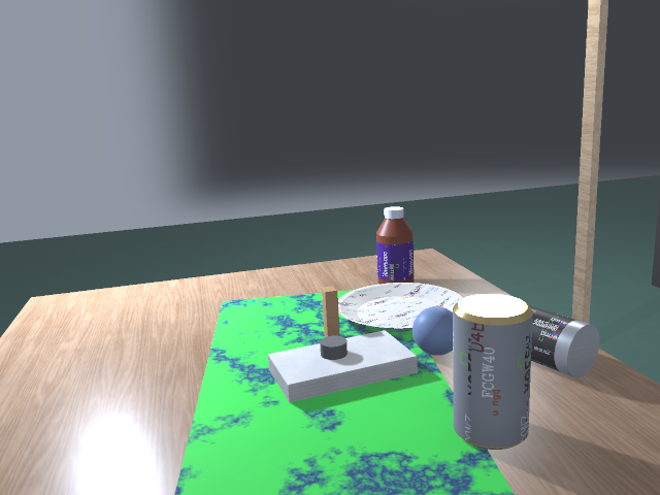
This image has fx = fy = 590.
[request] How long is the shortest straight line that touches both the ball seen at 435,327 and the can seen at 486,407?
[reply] Approximately 107 mm
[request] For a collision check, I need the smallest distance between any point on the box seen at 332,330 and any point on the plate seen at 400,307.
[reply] Approximately 21 mm
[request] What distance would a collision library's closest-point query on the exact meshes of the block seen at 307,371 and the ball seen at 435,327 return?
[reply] Approximately 17 mm
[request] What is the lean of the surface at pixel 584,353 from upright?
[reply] Approximately 0 deg
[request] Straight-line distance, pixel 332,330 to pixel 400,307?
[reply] Approximately 139 mm
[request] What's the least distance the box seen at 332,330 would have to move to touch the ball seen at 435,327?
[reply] Approximately 96 mm
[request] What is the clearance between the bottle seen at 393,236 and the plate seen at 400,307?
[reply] Approximately 6 mm
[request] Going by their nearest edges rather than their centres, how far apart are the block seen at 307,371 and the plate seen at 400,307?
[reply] Approximately 20 mm
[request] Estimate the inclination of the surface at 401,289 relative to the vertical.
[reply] Approximately 65 deg
